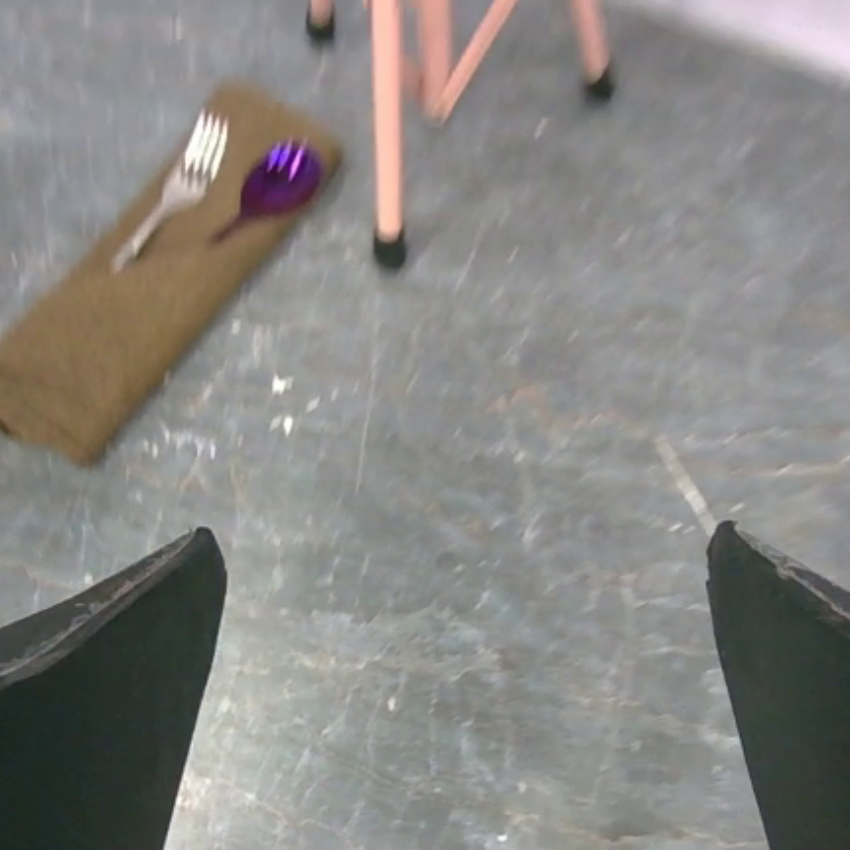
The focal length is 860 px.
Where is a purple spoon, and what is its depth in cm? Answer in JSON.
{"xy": [283, 182], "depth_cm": 49.4}
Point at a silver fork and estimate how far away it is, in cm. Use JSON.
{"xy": [190, 178], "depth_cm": 50.2}
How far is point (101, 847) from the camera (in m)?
0.101
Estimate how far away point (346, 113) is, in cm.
54.1
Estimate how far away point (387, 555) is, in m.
0.440
